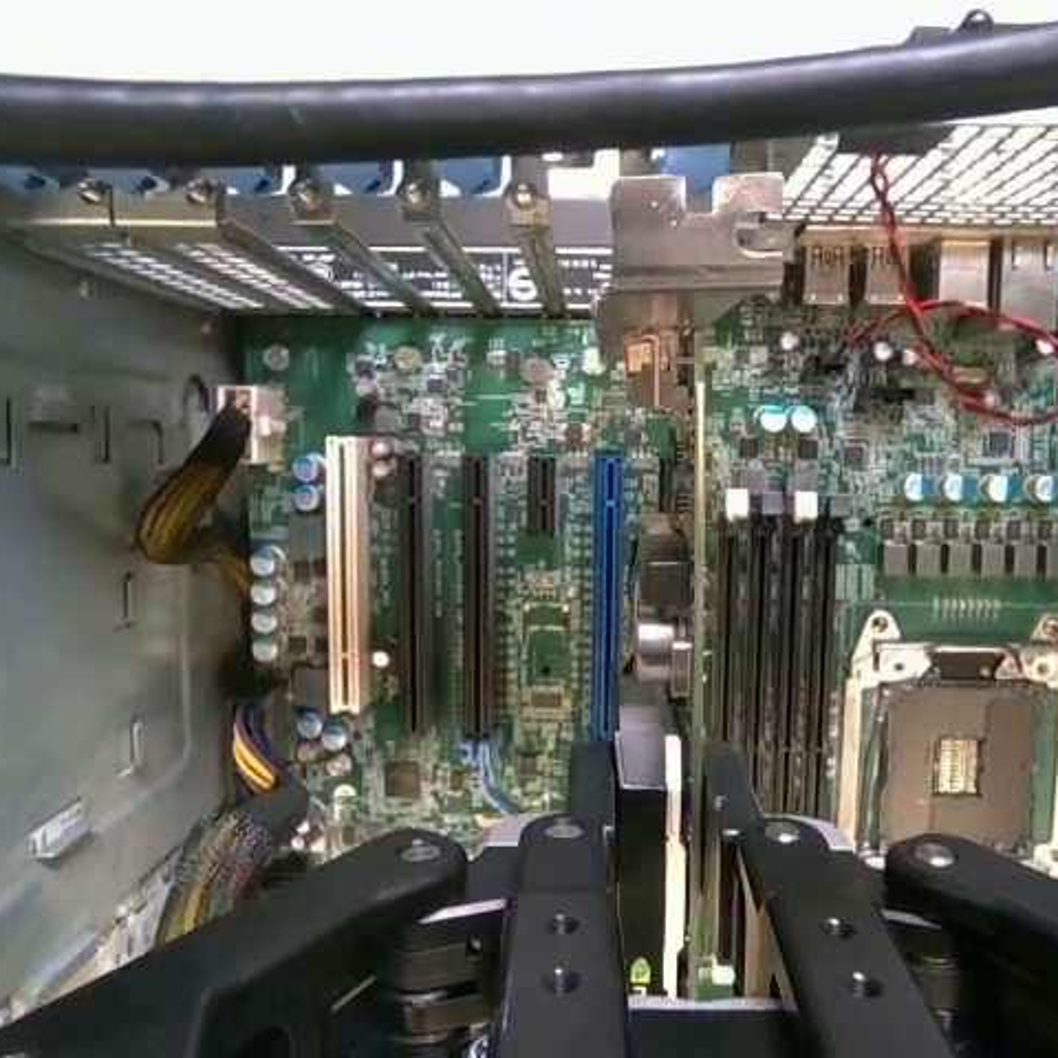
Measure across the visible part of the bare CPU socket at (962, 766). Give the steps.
Physical size ~ 4.8 cm
Endpoints: (886, 763), (1031, 769)
Apparent size = sqrt((1031 - 886)**2 + (769 - 763)**2) = 145 px
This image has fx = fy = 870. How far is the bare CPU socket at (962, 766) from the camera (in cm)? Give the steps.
Distance from the camera = focal length * physical size / apparent size = 870 * 4.8 / 145 = 28.8 cm
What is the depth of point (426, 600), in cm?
27.4
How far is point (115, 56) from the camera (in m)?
0.116
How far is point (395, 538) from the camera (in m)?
0.275
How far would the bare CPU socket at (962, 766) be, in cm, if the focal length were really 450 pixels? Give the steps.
Distance from the camera = focal length * physical size / apparent size = 450 * 4.8 / 145 = 14.9 cm
